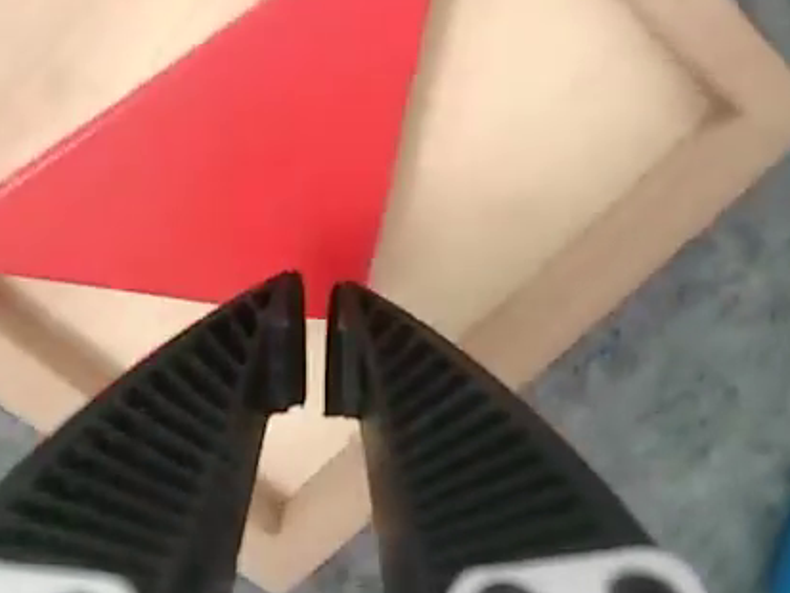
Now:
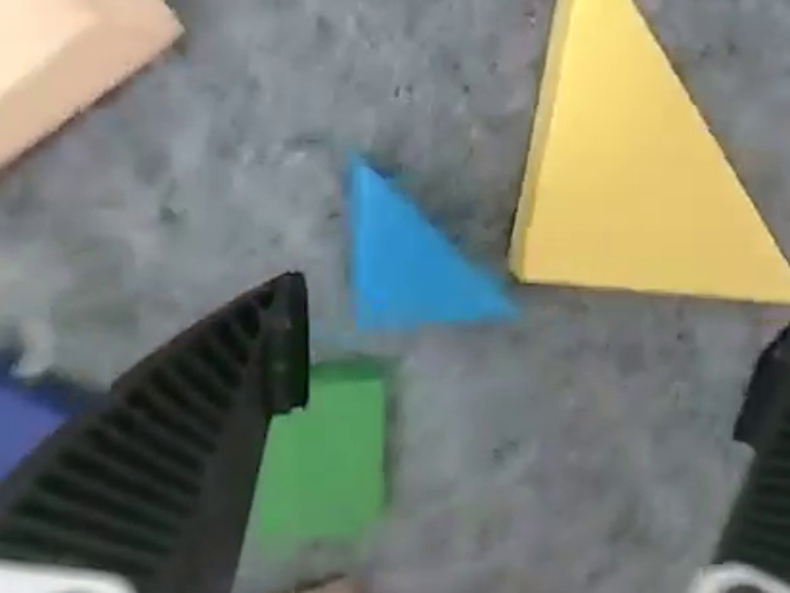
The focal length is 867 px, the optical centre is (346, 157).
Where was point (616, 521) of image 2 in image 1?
out of view
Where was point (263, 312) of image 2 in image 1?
on the gripper
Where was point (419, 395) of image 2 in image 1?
out of view
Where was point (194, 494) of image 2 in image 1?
on the gripper
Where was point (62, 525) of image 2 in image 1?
on the gripper
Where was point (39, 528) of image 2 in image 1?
on the gripper
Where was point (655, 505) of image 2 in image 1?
out of view
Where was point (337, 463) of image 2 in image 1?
out of view
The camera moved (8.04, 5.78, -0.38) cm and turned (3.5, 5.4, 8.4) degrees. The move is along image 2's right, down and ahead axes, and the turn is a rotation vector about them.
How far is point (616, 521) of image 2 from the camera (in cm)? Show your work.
In image 1: out of view, so can't triangulate
Depth ≈ 20.7 cm
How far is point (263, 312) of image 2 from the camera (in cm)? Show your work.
In image 1: it moves with the camera, so can't triangulate
Depth ≈ 11.3 cm
